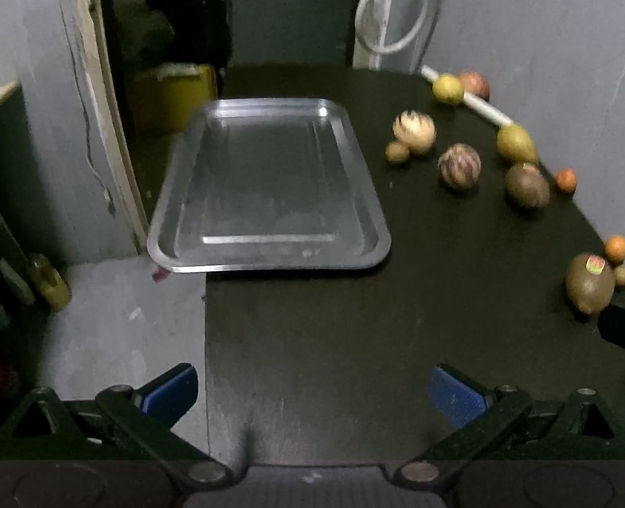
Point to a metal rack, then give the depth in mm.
I don't see the metal rack anywhere in the frame.
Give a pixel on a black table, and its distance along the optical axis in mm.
<408, 321>, 268 mm
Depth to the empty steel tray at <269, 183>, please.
Measured from the camera, the empty steel tray at <269, 183> is 367 mm away.
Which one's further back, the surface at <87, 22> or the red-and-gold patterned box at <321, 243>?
This image doesn't seem to have a red-and-gold patterned box in it.
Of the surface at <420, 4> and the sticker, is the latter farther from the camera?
no
